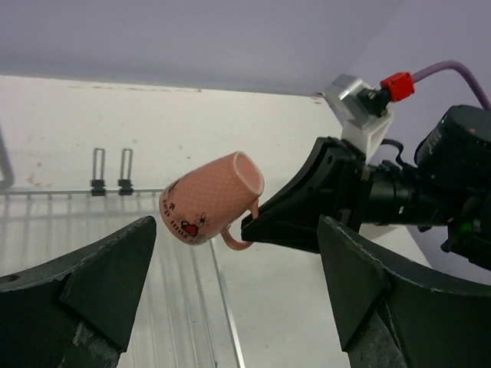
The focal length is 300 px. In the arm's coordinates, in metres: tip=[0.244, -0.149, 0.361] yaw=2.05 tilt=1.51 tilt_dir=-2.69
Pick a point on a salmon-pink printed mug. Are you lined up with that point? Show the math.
Salmon-pink printed mug: at (200, 206)
Where the gripper would land if lowered vertically: (140, 350)
Gap right in the picture ≈ 0.003 m
Gap up in the picture ≈ 0.077 m
Picture right, in the arm's axes = (cos(yaw), sin(yaw)) = (cos(2.05), sin(2.05)) = (-0.461, 0.887)
Picture up, in the arm's axes = (-sin(yaw), cos(yaw)) = (-0.887, -0.461)
Move = gap right * picture right + gap up * picture up = 0.003 * (-0.461, 0.887) + 0.077 * (-0.887, -0.461) = (-0.070, -0.033) m
Target = tip + move = (0.244, -0.149) + (-0.070, -0.033) = (0.174, -0.182) m
Length of the move = sqrt((-0.070)^2 + (-0.033)^2) = 0.077 m
Lined up (within 0.02 m)? 0.077 >= 0.02, so no
